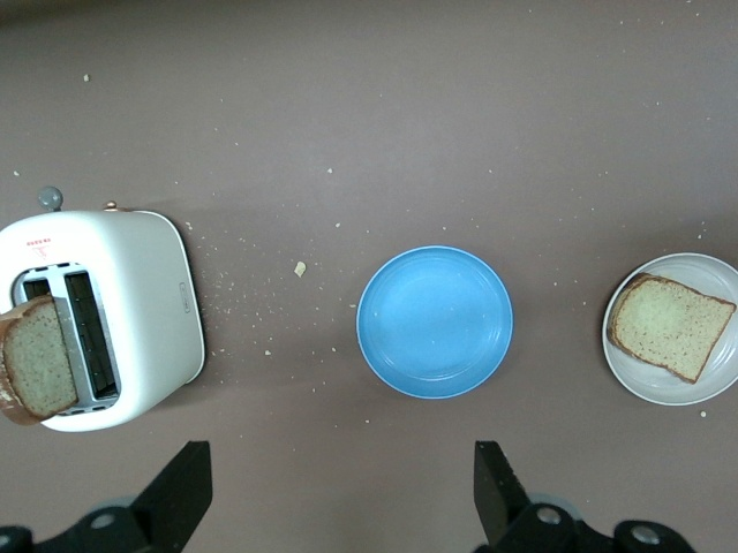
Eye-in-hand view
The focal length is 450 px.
- How far above or below the gripper's pointing line is the toaster seen at (113, 267) in the wrist camera image?
- Roughly 52 millimeters up.
- How far does the toaster seen at (113, 267) sit to either side of the jaws?
- I'd say 242 millimeters left.
- Lateral shift needed to align the end effector with the bread slice seen at (37, 380)?
- I'd say 294 millimeters left.
- how far from the blue plate seen at (434, 317) are the gripper tips right now
- The gap is 432 millimeters.
